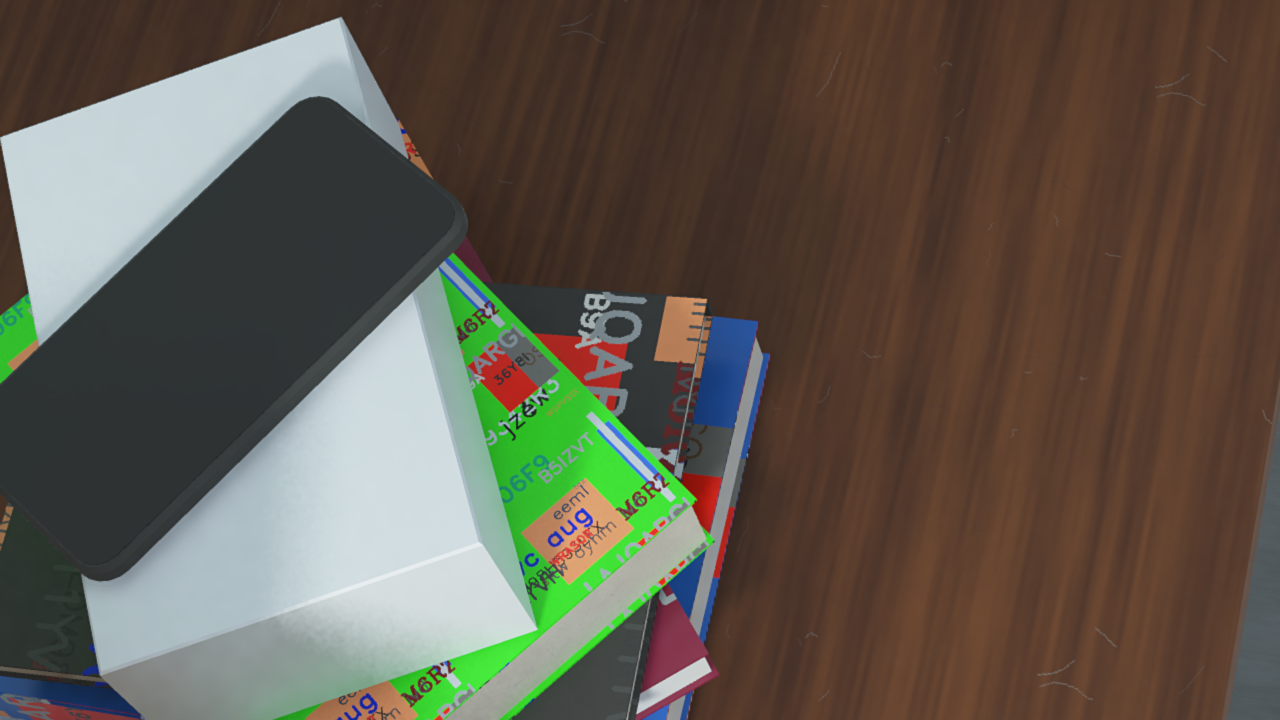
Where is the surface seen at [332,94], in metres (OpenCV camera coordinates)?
(-0.089, -0.077, 0.807)

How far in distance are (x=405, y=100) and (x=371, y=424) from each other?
25.5 centimetres

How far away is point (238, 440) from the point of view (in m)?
0.751

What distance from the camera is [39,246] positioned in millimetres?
803

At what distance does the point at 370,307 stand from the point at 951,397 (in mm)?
217

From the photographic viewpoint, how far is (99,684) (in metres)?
0.853

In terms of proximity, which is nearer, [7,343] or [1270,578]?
[7,343]

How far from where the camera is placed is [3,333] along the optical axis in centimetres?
86.9

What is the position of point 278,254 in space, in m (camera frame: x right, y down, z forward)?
(-0.101, -0.029, 0.775)

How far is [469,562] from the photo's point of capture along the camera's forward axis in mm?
738

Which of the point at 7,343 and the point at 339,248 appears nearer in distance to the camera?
the point at 339,248

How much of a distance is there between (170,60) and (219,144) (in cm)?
21.8

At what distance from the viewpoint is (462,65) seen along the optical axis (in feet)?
3.236

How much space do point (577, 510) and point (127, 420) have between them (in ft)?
0.431

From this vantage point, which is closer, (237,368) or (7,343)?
(237,368)

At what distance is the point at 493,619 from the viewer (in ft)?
2.533

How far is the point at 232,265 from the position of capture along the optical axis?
777mm
